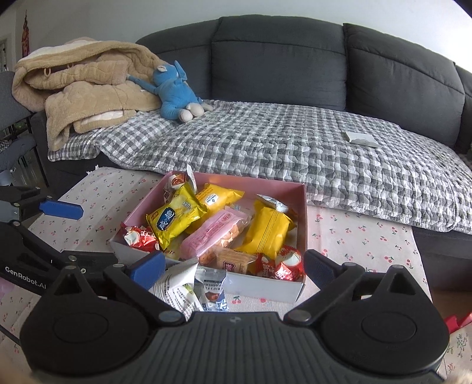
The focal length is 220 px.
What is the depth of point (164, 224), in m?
0.290
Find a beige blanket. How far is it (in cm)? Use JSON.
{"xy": [76, 80], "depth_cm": 63.9}
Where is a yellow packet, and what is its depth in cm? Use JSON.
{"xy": [168, 221], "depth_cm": 29.1}
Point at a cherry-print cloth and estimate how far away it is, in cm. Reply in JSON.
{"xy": [109, 193], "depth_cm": 44.0}
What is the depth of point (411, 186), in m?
0.328
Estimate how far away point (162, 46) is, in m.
0.873
